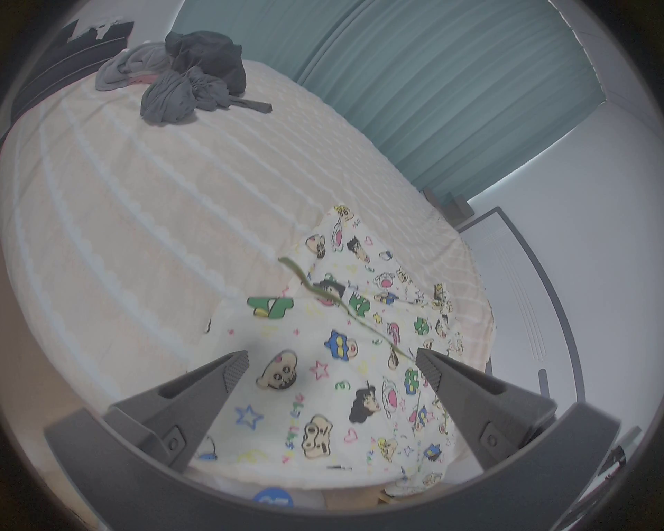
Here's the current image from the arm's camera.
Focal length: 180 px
Looking at the spot at pixel 299,350 and the spot at pixel 480,227, the camera sits closer to the spot at pixel 299,350.
The distance separating the spot at pixel 331,339 and the spot at pixel 264,189 is roughly 0.26 meters.
Along the camera's viewing axis, the spot at pixel 264,189 is 0.28 meters out.
The spot at pixel 331,339 sits 0.23 meters from the camera.
